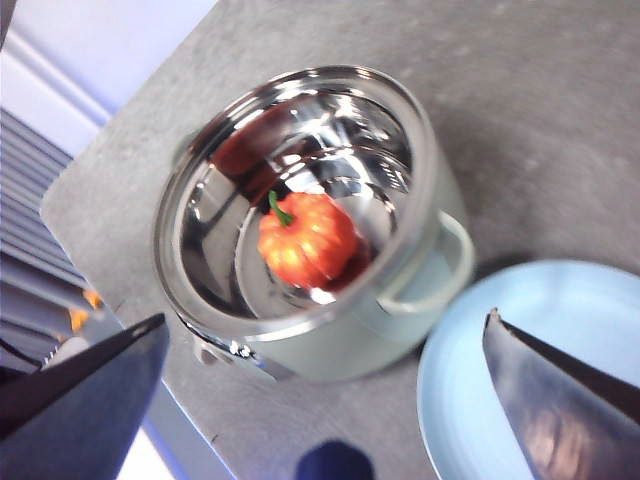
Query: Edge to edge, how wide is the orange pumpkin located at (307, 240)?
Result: approx. 8.5 cm
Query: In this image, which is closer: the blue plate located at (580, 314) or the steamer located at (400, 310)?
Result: the steamer
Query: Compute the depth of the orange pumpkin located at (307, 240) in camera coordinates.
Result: approx. 35.0 cm
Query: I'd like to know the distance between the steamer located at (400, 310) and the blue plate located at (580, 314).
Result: approx. 15.7 cm
